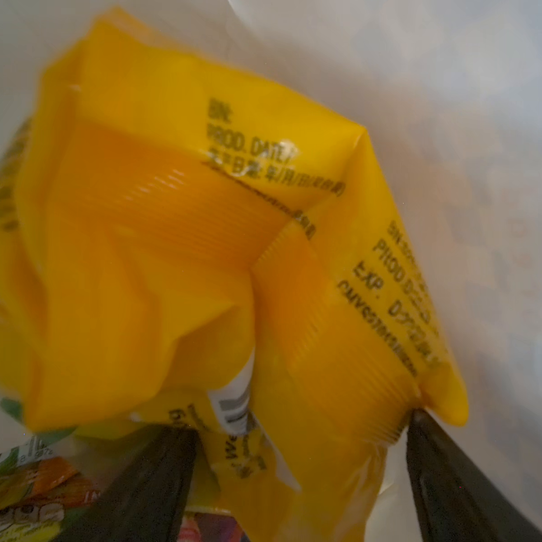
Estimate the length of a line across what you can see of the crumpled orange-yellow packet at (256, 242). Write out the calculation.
Real size ~ 7.9 cm
Opposite edges: (166, 425), (324, 107)
Size in pixels = sqrt((324 - 166)**2 + (425 - 107)**2) = 355 px
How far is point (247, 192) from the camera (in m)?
0.06
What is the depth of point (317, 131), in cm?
6.5
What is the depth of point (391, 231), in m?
0.07
